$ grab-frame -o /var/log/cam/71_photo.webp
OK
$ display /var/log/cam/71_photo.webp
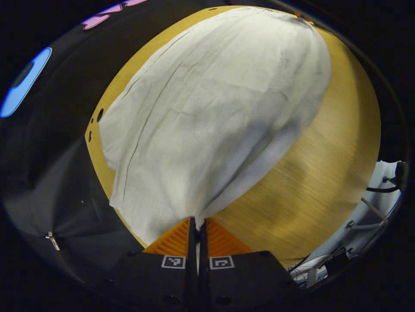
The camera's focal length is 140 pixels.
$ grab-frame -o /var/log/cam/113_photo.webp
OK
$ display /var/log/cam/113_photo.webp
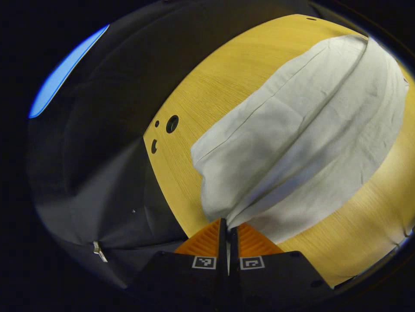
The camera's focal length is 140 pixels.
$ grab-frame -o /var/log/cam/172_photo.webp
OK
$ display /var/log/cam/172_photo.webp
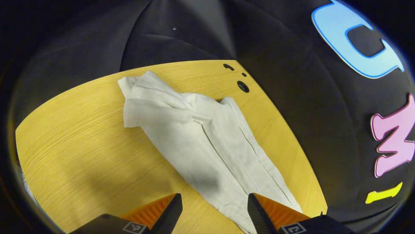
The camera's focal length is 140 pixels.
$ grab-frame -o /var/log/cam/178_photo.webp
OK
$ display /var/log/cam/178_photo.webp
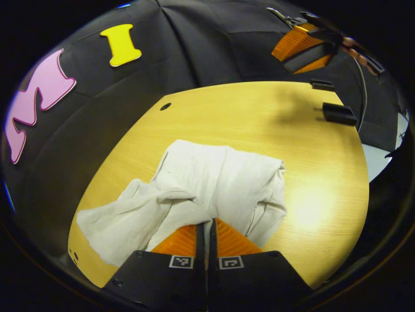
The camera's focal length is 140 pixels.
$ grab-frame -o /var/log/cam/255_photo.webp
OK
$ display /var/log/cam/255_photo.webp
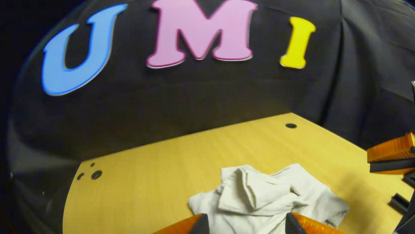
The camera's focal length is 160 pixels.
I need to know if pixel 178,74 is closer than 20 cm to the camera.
no
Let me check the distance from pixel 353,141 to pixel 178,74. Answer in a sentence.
The real-world distance between pixel 353,141 and pixel 178,74 is approximately 93.2 cm.
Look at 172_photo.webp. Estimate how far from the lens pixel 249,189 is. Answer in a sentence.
From where the picture was taken, pixel 249,189 is about 22.3 cm away.
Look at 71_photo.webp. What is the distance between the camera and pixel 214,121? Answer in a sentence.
As far as I can tell, pixel 214,121 is 14.7 cm from the camera.
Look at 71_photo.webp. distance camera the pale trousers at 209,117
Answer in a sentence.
The estimated depth of the pale trousers at 209,117 from the camera is 15.1 cm.
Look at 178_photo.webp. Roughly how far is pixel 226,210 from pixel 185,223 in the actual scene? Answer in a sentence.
In the real scene, pixel 226,210 and pixel 185,223 are separated by 4.7 cm, point to point.
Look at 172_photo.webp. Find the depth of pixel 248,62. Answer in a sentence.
The distance between the lens and pixel 248,62 is 53.5 cm.
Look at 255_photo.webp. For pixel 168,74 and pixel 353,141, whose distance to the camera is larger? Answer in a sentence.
Seen from the camera, of pixel 168,74 and pixel 353,141 the further one is pixel 353,141.
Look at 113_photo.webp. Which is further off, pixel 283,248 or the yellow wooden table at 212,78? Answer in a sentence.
Between pixel 283,248 and the yellow wooden table at 212,78, the greater distance from the camera belongs to the yellow wooden table at 212,78.
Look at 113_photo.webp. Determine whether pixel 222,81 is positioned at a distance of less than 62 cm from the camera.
yes
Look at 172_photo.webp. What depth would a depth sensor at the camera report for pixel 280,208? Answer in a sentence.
From the lens, pixel 280,208 is about 8.0 cm away.
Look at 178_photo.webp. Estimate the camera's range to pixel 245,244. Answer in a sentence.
Pixel 245,244 sits 7.7 cm from the camera.
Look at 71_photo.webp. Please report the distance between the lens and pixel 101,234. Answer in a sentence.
The scene depth at pixel 101,234 is 36.7 cm.
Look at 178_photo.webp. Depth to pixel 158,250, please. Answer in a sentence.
Pixel 158,250 appears at a camera distance of 6.4 cm.
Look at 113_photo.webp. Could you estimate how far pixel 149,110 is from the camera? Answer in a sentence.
Pixel 149,110 lies at roughly 42.4 cm from the camera.
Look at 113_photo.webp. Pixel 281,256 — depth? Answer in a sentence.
From the lens, pixel 281,256 is about 5.6 cm away.
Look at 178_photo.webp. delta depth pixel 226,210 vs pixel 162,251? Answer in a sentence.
The depth of pixel 226,210 exceeds that of pixel 162,251 by 7.1 cm.
